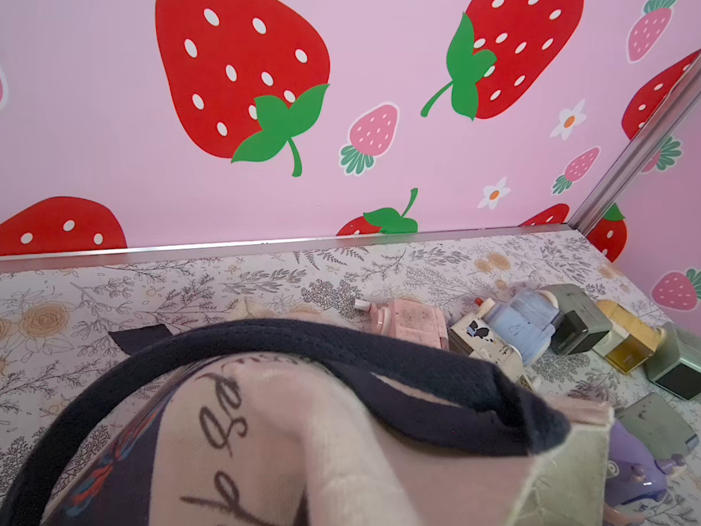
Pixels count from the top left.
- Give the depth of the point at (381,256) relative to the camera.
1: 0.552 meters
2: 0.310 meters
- 1
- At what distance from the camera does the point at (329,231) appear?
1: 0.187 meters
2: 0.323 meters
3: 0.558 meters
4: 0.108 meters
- 3
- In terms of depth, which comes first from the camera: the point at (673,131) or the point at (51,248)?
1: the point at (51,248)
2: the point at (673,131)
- 1
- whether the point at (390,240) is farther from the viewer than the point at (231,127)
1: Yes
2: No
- 1
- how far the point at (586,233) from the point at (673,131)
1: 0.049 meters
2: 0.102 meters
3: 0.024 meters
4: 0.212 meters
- 4
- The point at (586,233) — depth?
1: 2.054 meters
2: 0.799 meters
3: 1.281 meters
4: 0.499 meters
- 2
